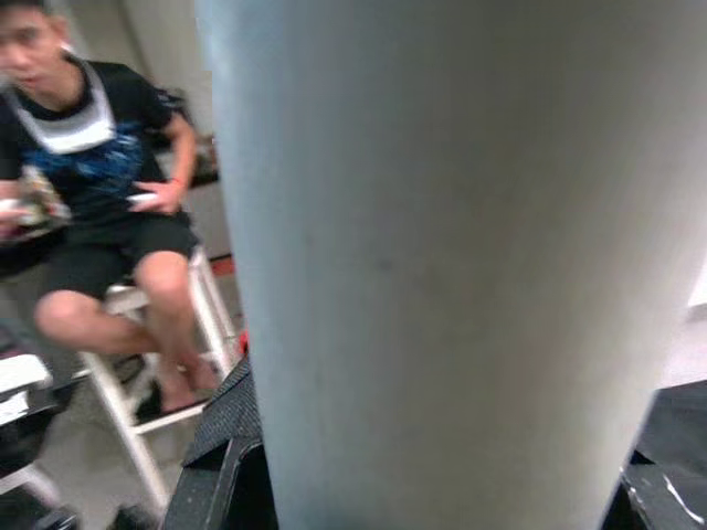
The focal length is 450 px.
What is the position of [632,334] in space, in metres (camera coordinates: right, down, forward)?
(0.030, 0.008, 0.048)

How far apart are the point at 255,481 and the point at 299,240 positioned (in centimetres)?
4.0

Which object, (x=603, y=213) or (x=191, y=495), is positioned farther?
(x=191, y=495)

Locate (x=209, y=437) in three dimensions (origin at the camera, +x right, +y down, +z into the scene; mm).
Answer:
(-22, 27, 69)

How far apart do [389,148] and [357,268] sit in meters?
0.01

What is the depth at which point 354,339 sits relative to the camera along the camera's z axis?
4.8cm

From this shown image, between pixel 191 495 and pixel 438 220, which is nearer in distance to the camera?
pixel 438 220

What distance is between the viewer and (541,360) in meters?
0.05

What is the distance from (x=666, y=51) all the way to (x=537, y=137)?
0.48 inches

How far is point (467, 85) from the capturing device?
0.122 feet

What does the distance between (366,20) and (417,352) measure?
3.2 centimetres

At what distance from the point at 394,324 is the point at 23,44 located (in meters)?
1.27

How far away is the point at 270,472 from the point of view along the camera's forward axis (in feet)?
0.21

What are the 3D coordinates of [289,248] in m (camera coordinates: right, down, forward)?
(-0.007, -0.001, 0.048)

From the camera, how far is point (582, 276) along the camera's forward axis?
4.4cm

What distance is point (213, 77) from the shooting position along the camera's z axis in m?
0.05

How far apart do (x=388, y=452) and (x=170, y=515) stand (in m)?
0.03

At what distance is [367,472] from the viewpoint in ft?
0.18

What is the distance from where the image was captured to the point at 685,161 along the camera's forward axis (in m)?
0.04

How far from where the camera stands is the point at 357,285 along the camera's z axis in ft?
0.15
